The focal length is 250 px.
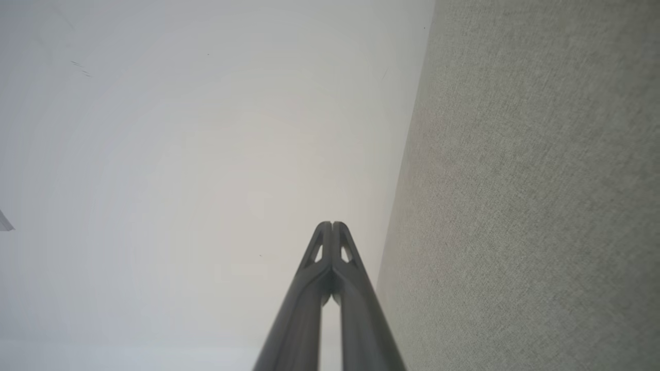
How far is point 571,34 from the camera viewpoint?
12.4cm

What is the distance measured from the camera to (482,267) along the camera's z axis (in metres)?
0.197

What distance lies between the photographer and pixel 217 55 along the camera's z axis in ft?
1.452

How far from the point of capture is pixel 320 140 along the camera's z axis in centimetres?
51.9

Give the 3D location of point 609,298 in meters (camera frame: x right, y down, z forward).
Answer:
(0.126, 0.051, 0.108)

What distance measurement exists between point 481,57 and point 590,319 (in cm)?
18.6

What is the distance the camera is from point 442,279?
10.15 inches

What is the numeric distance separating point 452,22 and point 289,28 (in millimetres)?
290

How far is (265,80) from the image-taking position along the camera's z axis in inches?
18.38

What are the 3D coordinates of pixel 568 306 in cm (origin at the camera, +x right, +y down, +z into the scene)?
(12.4, 6.3, 12.7)

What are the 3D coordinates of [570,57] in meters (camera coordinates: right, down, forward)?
(0.123, -0.066, 0.125)

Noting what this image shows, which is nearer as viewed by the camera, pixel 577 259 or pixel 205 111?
pixel 577 259

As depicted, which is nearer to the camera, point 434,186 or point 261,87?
point 434,186

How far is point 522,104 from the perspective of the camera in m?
0.157

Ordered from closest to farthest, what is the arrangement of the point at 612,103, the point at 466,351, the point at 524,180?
the point at 612,103, the point at 524,180, the point at 466,351

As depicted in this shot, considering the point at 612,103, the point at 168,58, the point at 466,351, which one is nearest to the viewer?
the point at 612,103

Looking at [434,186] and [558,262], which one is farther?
[434,186]

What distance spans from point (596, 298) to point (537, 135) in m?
0.088

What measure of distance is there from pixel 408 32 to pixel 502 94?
0.352 meters

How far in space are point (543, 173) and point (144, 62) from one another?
0.568 m

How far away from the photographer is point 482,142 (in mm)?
197

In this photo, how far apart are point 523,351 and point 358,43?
473 mm

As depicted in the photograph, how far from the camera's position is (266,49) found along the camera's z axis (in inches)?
17.60
